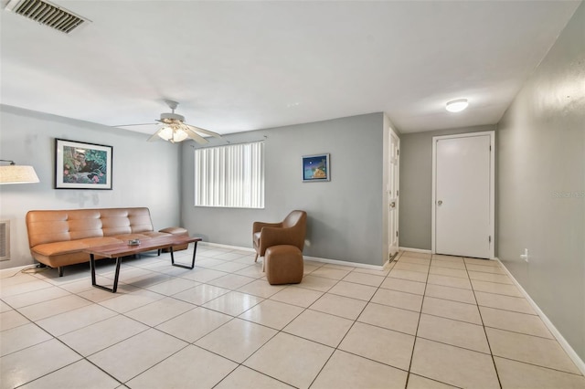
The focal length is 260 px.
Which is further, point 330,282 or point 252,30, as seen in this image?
point 330,282

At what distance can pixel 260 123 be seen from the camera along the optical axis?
4.72 meters

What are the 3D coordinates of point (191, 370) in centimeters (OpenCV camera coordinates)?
(-66, 114, 170)

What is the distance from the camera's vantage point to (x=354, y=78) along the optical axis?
2.83 meters

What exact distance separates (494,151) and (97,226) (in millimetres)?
6975

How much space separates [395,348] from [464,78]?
9.06ft

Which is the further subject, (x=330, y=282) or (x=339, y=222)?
(x=339, y=222)

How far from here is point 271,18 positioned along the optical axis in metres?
1.88

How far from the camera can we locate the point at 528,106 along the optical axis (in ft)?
9.16

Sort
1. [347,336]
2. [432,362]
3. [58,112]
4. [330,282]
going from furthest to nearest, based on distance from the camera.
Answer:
[58,112], [330,282], [347,336], [432,362]

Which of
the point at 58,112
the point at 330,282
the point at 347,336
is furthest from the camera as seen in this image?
the point at 58,112

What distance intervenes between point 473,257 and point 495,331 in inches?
117

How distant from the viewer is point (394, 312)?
2.53 metres

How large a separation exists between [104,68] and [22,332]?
2.48 metres

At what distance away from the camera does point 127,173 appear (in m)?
5.22

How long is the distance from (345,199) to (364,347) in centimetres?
255

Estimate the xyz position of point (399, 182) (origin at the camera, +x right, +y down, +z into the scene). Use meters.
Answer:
(2.19, -0.25, 5.33)

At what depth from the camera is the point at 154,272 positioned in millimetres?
3850

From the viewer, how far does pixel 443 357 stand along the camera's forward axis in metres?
1.83

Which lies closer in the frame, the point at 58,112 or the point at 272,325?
the point at 272,325

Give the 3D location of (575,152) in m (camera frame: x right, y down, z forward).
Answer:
(1.95, -0.29, 1.80)

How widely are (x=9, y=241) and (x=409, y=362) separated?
17.6 ft

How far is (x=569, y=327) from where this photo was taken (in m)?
1.86
